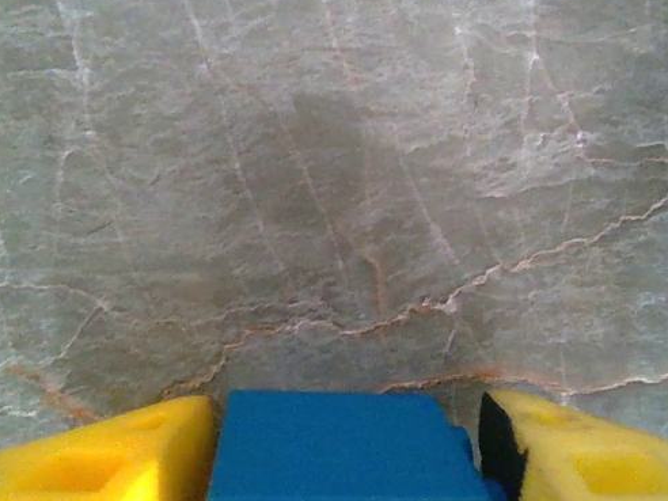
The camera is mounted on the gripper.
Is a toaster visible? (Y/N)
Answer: N
